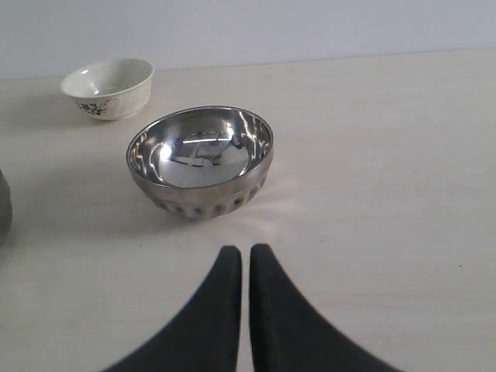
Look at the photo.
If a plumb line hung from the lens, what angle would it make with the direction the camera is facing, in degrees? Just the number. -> 50
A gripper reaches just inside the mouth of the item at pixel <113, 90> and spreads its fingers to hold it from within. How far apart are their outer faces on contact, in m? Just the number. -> 0.11
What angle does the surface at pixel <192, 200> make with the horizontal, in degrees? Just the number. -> 80
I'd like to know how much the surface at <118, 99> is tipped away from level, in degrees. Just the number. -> 66
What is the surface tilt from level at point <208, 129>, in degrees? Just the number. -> 37
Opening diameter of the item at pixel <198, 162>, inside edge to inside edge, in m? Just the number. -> 0.12
